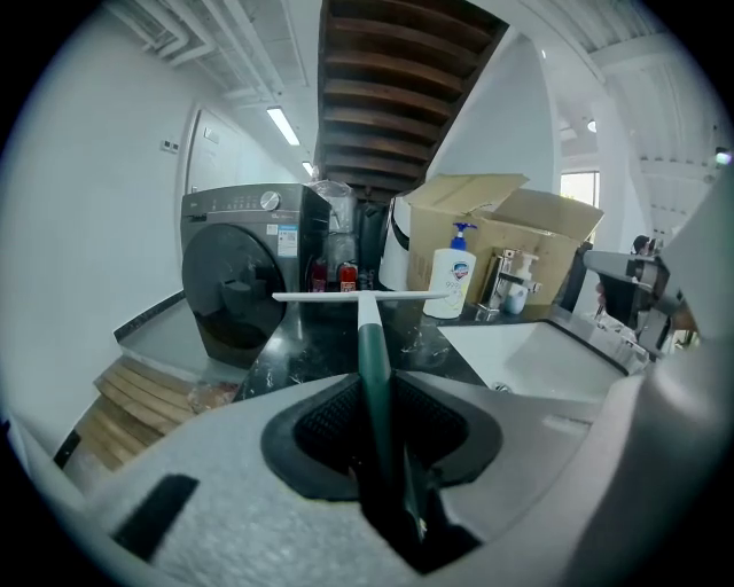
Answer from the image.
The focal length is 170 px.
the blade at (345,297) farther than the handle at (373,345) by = 6.2 centimeters.
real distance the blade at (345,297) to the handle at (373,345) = 7.4 centimeters.
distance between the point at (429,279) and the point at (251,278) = 63.3 centimeters.
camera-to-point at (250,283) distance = 52.9 centimeters.
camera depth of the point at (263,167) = 235.4 centimeters.
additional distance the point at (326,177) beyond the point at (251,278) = 133.6 centimeters.
